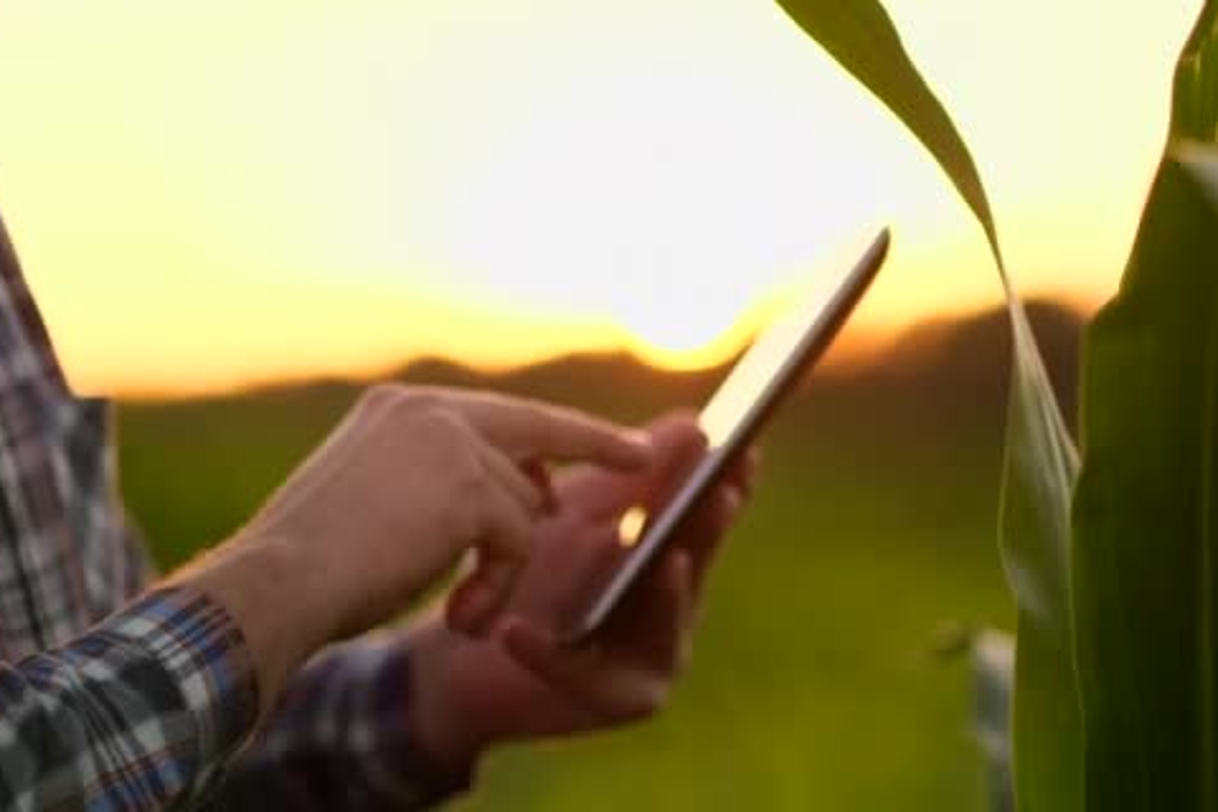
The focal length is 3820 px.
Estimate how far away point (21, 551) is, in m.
1.65
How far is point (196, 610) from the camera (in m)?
1.41
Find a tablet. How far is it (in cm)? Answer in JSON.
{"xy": [739, 422], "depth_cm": 146.5}
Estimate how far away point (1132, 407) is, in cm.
111.8
